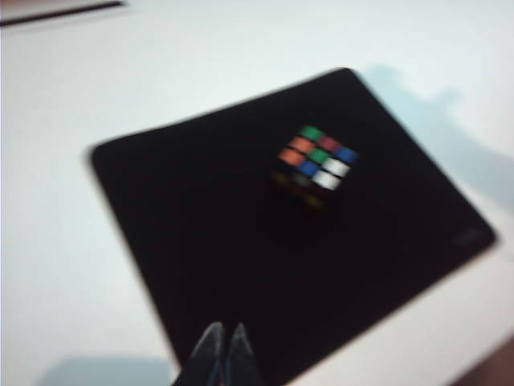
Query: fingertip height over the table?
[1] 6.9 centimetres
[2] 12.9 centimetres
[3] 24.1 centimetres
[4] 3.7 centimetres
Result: [3]
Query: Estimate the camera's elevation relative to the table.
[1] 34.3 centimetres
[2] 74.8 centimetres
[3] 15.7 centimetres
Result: [1]
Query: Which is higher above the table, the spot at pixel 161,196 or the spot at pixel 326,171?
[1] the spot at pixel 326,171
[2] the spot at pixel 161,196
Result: [1]
